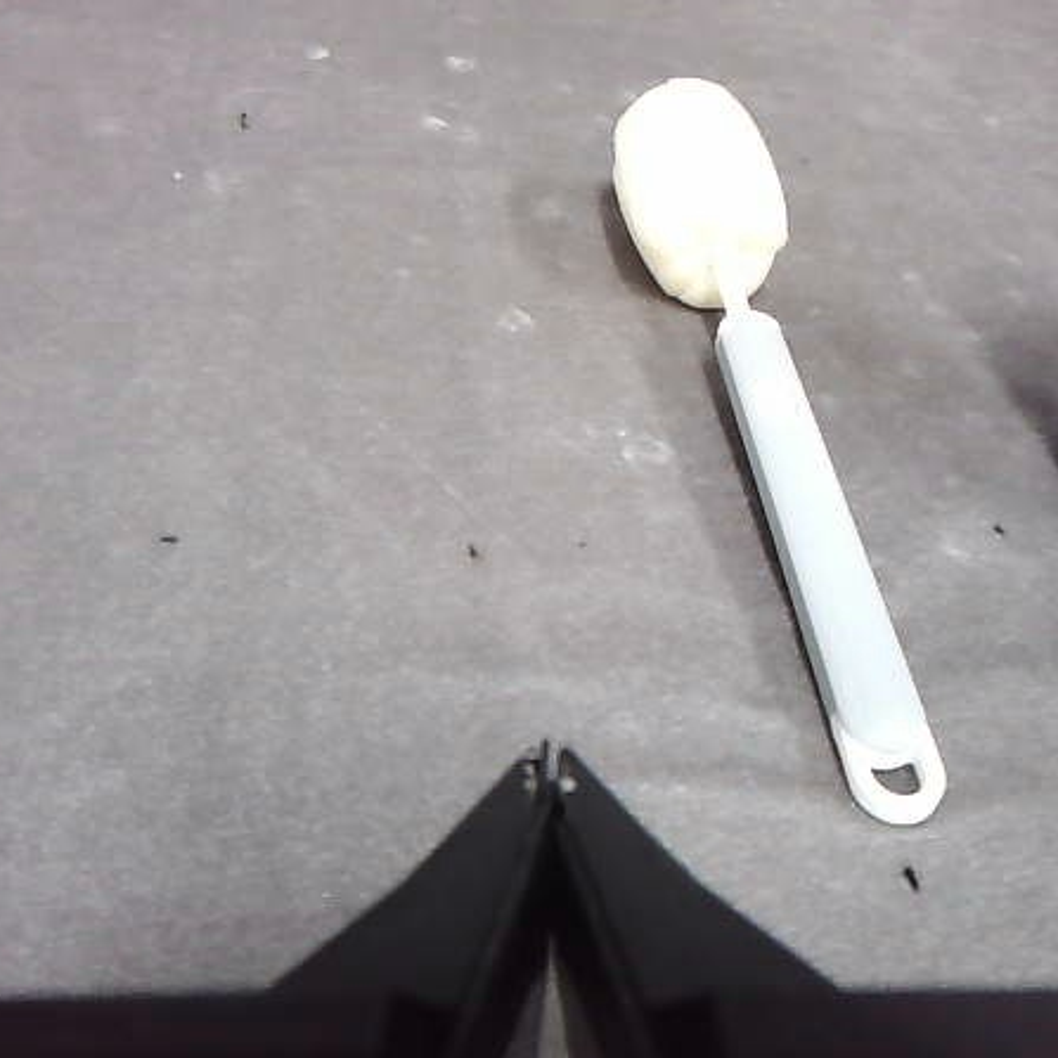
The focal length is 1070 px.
Quick check: width of the brush handle at (879, 727)? Answer in cm. Leave out the unit.
Answer: 2
